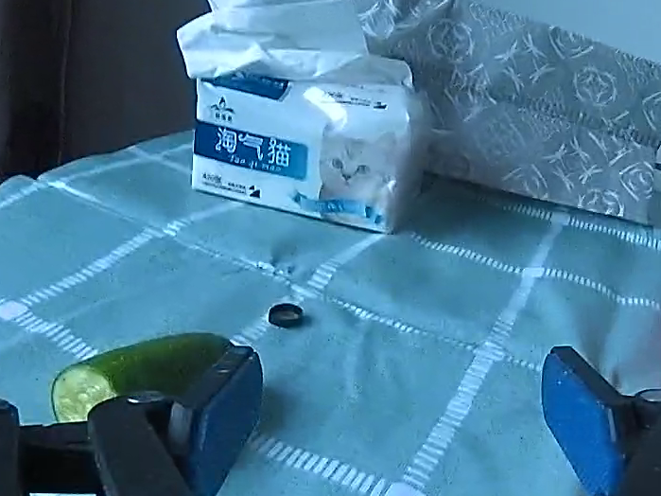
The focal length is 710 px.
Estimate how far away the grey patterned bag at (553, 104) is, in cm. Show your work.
Real size ≈ 12.2 cm
Endpoints: (523, 194), (578, 34)
Apparent size = sqrt((578 - 523)^2 + (194 - 34)^2) = 169 px
Depth = focal length * real size / apparent size = 710 * 12.2 / 169 = 51.3 cm
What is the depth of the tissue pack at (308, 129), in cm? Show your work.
Real size ≈ 8.0 cm
Endpoints: (302, 214), (313, 80)
Apparent size = sqrt((313 - 302)^2 + (214 - 80)^2) = 134 px
Depth = focal length * real size / apparent size = 710 * 8.0 / 134 = 42.4 cm
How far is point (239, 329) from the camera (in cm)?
29.1
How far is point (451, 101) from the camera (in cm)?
51.5
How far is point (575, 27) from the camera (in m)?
0.777
